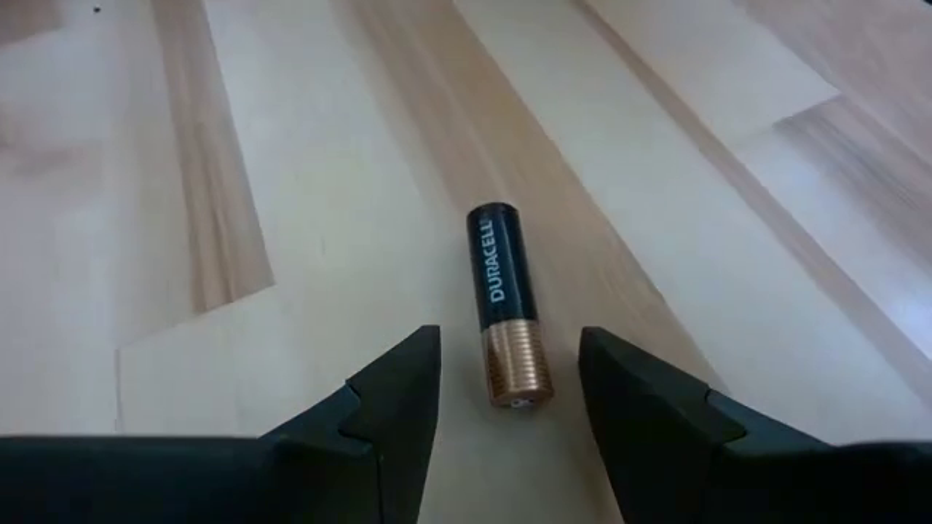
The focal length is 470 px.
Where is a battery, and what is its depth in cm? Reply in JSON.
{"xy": [513, 348], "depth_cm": 9.4}
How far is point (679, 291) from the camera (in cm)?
10.6
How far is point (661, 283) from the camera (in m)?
0.107
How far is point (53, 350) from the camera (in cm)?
11.2
